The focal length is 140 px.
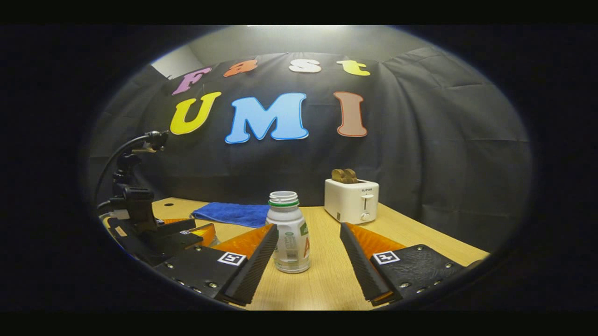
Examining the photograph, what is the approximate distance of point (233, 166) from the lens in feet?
1.912

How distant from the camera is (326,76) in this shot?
0.497 metres

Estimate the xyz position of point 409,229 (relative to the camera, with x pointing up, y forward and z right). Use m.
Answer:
(-0.187, 0.312, 0.358)

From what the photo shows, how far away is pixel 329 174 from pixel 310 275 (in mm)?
464

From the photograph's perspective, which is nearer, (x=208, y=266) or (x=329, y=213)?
(x=208, y=266)

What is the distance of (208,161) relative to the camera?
0.577m

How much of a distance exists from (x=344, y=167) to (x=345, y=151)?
0.076 metres

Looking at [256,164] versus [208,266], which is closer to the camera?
[208,266]

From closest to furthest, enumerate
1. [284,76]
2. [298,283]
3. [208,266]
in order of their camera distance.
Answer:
[208,266] < [298,283] < [284,76]

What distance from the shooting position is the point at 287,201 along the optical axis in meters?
0.184

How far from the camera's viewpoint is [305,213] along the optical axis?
546mm

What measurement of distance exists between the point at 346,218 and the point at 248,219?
1.088ft

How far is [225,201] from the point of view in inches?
24.50

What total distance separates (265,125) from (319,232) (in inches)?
19.91

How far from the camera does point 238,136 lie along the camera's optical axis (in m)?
0.553

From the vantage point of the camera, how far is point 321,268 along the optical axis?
0.228 meters

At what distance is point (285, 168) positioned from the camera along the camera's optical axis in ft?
1.925

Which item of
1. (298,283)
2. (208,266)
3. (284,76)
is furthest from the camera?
(284,76)

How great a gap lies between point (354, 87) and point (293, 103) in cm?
33.8

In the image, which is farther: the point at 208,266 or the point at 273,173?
the point at 273,173

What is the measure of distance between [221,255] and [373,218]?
0.472 metres

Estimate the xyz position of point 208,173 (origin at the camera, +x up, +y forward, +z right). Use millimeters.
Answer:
(31, 591, -450)

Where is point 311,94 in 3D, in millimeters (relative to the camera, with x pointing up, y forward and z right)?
(436, 520, 54)
